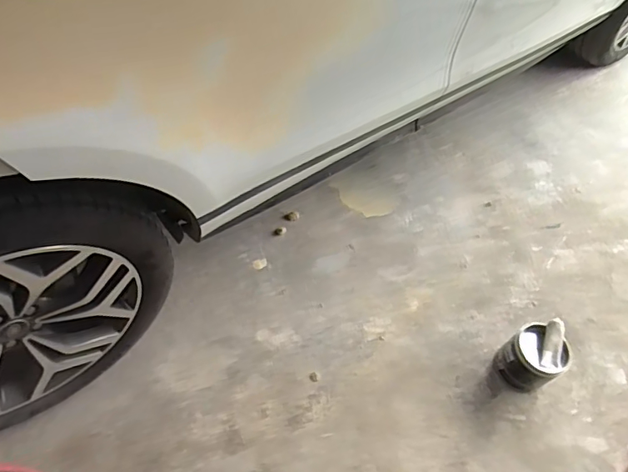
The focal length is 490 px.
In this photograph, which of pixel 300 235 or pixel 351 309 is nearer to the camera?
pixel 351 309

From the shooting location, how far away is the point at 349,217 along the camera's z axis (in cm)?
180.9

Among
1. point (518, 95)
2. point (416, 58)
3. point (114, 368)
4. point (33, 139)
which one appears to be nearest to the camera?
point (33, 139)

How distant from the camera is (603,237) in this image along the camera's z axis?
5.766 ft

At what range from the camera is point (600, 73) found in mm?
2250

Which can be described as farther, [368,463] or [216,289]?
[216,289]

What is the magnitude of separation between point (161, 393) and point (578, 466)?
1.158 meters

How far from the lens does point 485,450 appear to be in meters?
1.349

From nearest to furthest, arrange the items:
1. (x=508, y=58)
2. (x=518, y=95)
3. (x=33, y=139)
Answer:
(x=33, y=139), (x=508, y=58), (x=518, y=95)

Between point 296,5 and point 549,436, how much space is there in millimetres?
1288

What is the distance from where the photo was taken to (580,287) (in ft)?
5.382

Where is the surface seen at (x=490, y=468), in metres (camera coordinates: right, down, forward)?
(0.472, 0.622, 1.322)

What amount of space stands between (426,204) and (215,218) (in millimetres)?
910

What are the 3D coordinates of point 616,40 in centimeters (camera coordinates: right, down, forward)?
(128.9, -83.1, 209.9)

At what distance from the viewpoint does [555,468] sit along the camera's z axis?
132.5cm

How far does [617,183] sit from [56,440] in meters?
2.067

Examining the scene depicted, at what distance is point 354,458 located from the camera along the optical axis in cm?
132.2

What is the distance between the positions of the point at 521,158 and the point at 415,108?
766mm

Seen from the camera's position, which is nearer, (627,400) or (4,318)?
(4,318)

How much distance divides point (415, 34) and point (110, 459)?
4.297 feet

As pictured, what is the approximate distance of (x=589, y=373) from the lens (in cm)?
147.8

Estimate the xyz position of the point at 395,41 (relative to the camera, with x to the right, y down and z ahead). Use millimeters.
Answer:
(191, -457, 1159)

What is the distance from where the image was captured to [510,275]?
1664 mm
